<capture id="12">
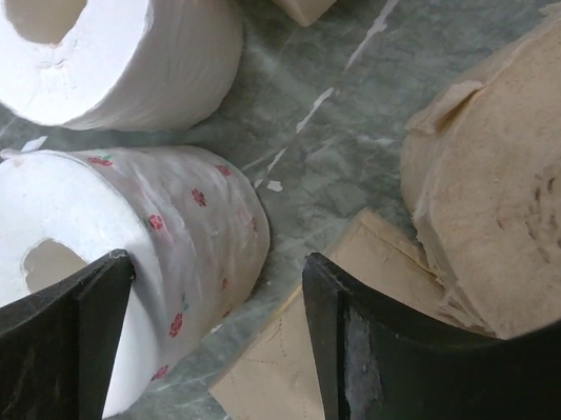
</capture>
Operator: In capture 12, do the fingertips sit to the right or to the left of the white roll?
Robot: right
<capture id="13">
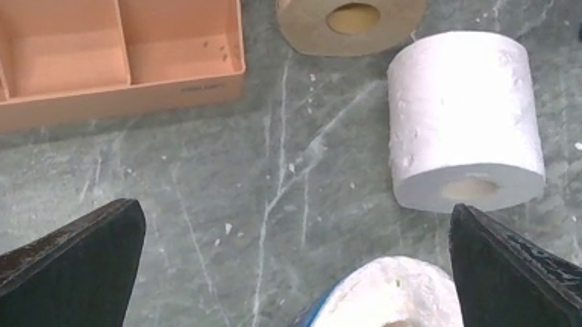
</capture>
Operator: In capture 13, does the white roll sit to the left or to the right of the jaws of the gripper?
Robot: right
